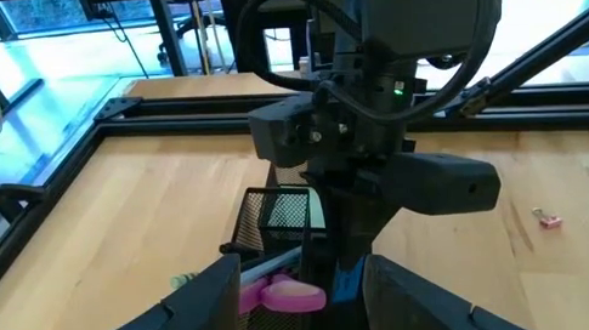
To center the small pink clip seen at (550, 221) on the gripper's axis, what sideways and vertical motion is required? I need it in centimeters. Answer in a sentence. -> In the gripper's frame, pointing the fingers straight at the small pink clip seen at (550, 221) calls for a shift of 26.9 cm right and 8.6 cm down.
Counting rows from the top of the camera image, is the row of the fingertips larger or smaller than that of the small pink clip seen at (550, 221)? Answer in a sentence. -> The row number is larger for the fingertips.
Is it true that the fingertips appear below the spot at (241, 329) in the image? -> No.
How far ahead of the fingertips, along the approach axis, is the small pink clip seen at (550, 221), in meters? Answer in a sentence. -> Along the tool axis, the small pink clip seen at (550, 221) sits beyond the tool tip by 0.253 m.
